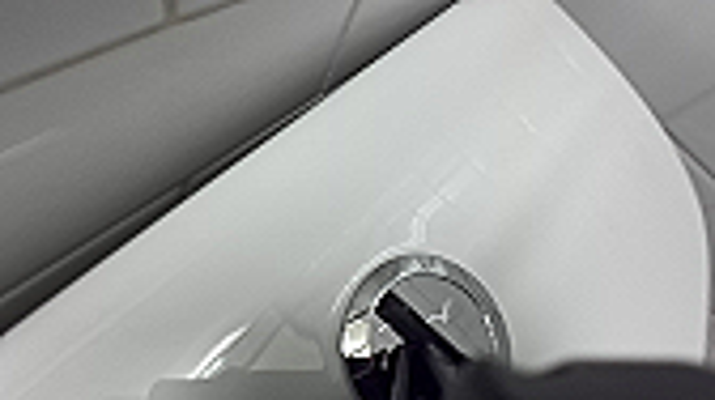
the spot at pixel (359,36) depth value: 18.5 centimeters
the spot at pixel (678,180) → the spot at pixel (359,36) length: 19.0 centimeters
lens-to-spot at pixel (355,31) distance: 17.8 centimeters
